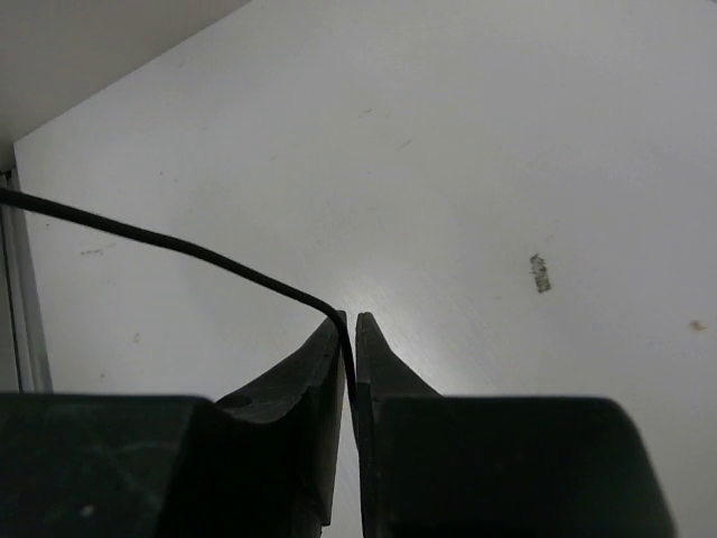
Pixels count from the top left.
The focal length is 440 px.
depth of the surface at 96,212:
46.9 centimeters
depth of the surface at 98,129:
54.0 centimeters
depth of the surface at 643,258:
31.1 centimeters
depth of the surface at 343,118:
44.8 centimeters
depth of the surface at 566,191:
35.0 centimeters
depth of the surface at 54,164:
52.8 centimeters
